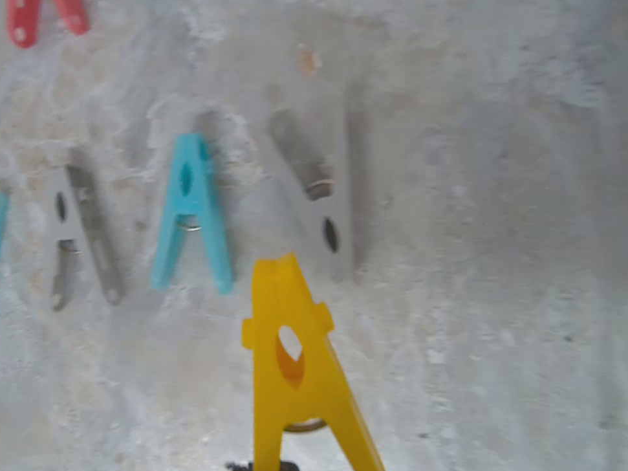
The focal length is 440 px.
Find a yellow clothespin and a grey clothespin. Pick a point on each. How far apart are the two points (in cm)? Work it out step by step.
Yellow clothespin: pixel (287, 403), depth ≈ 8.8 cm
Grey clothespin: pixel (75, 225), depth ≈ 17.2 cm
Gap across the image ≈ 8.6 cm
Depth gap = 17.2 - 8.8 = 8.4 cm
Straight-line distance = √(gap across the image² + depth gap²) = √(8.6² + 8.4²) = 12.0 cm
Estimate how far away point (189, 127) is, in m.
0.17
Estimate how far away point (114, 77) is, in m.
0.18
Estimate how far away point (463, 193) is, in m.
0.14
